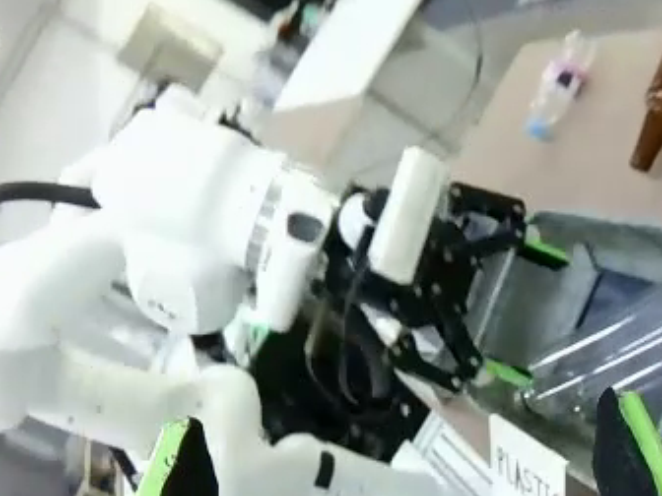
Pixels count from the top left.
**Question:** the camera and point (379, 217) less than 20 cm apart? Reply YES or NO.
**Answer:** NO

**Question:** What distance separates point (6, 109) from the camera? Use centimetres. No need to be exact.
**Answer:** 508 cm

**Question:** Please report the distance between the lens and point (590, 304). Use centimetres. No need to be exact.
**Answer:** 75 cm

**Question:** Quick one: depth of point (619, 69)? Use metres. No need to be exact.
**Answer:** 0.92 m

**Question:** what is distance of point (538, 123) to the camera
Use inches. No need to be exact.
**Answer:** 39 in

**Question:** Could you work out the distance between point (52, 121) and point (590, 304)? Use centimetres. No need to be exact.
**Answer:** 514 cm

